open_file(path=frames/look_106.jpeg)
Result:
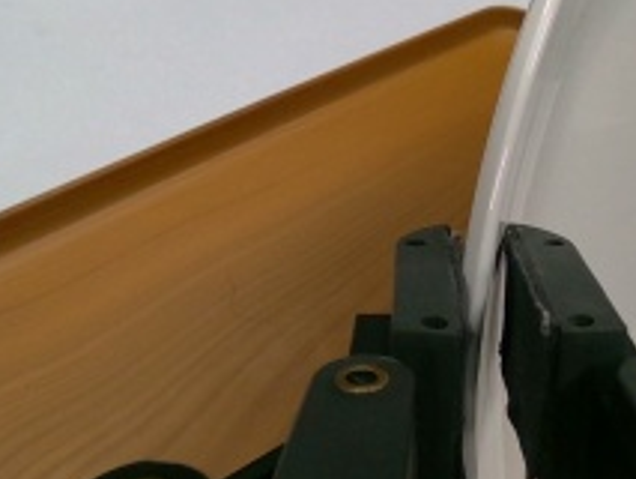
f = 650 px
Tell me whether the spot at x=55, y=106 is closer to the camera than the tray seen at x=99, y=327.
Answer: Nope.
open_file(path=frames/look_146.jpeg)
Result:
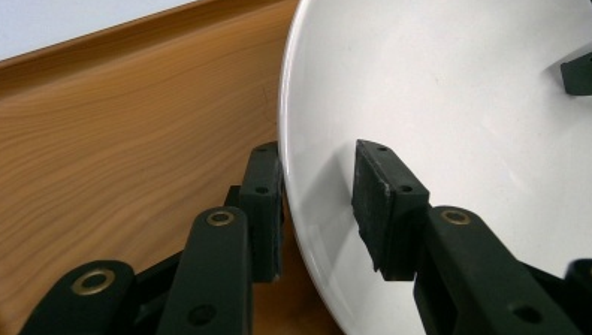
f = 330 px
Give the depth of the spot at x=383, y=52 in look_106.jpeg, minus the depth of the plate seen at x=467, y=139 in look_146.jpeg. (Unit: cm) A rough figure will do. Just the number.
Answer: 16
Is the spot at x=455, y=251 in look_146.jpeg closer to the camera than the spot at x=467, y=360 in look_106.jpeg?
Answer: Yep.
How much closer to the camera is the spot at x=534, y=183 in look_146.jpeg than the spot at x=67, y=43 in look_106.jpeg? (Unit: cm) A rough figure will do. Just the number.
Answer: 14
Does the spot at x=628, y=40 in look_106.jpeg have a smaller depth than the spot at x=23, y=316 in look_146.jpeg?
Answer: Nope.
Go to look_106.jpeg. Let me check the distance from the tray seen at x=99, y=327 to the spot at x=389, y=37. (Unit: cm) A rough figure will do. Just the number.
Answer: 21
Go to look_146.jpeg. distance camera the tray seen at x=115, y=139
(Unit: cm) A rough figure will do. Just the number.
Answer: 13
